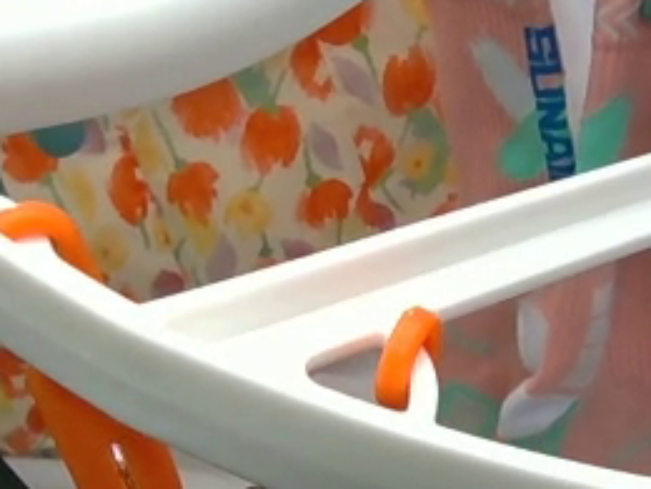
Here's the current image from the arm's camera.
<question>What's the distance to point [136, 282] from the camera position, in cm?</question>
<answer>56 centimetres</answer>
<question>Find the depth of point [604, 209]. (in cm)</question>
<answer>15 centimetres</answer>
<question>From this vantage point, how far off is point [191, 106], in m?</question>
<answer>0.55 metres</answer>
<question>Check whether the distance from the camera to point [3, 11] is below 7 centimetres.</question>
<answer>no</answer>
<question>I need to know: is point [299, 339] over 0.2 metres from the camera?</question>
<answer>no</answer>
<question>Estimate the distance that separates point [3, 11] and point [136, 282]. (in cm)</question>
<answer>40 centimetres</answer>
